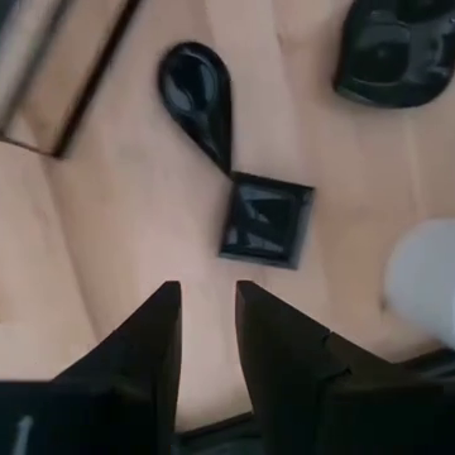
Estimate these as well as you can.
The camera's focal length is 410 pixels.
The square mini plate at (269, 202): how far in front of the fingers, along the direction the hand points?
19.0 cm.

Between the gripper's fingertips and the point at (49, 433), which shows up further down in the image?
The point at (49, 433).

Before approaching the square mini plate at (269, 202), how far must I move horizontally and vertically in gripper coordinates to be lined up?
Right by 5.9 cm, down by 2.6 cm.

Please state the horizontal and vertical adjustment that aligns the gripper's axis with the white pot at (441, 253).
Right by 17.2 cm, down by 5.3 cm.

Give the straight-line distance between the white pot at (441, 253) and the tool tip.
24.0 cm.

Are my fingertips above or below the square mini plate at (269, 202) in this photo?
Below.

